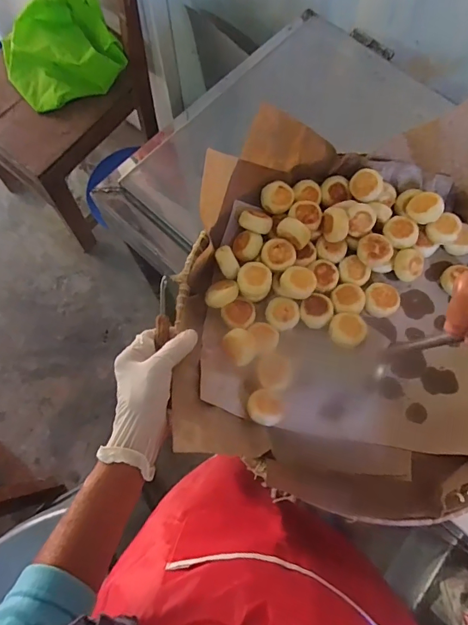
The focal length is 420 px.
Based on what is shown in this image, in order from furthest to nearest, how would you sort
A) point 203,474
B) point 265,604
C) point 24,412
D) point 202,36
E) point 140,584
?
point 24,412 > point 202,36 > point 203,474 > point 140,584 > point 265,604

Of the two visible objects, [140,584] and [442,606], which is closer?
[140,584]

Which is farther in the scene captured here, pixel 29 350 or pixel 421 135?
pixel 29 350

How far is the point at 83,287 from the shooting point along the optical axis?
4.460ft

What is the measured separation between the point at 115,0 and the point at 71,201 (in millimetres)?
515

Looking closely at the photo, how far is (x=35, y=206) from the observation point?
136.5 cm

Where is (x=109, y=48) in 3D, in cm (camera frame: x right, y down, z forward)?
(-30.9, -65.3, 100.9)

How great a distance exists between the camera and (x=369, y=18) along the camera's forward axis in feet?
2.495

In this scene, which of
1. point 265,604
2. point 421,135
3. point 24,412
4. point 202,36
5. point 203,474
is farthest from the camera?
point 24,412

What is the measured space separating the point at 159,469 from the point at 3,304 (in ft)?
2.384

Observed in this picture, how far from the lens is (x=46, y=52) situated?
3.435ft

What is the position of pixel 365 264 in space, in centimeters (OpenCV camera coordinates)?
(16.0, -5.9, 50.5)

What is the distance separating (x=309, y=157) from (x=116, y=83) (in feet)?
2.608

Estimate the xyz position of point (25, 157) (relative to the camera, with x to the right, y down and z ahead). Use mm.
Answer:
(-508, -378, 1004)

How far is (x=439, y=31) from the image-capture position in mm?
727

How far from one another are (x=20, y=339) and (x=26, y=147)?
1.980 ft

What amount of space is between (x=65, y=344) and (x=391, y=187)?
1.140 metres

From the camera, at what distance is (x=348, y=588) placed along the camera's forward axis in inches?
17.34

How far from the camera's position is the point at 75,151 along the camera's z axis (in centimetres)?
109.5

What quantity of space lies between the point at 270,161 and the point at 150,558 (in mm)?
476

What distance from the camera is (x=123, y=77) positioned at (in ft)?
3.509

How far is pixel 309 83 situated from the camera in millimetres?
713

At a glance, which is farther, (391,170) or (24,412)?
(24,412)
